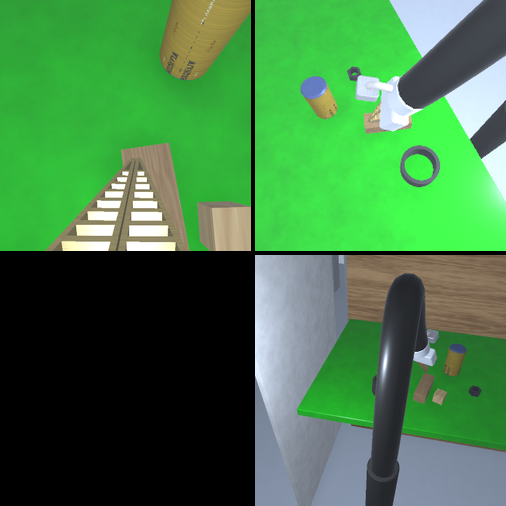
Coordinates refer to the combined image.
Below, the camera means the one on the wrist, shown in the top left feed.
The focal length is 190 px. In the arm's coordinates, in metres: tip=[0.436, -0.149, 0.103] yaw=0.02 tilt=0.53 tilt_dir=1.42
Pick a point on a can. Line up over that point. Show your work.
Can: at (200, 34)
Spot straight below the gripper: (135, 163)
Gap right in the image ~ 0.049 m
Gap up in the image ~ 0.105 m
Image right, in the arm's axes = (cos(yaw), sin(yaw)) = (cos(0.02), sin(0.02)) = (1.000, 0.020)
Image up, in the arm's axes = (-sin(yaw), cos(yaw)) = (-0.020, 1.000)
Move = gap right * image right + gap up * image up = 0.049 * (1.000, 0.020) + 0.105 * (-0.020, 1.000) = (0.047, 0.106) m
Goal = tip + move = (0.436, -0.149) + (0.047, 0.106) = (0.483, -0.043) m
Length of the move = sqrt(0.047**2 + 0.106**2) = 0.116 m
Lined up to begin with (within 0.02 m)? 0.116 >= 0.02, so no
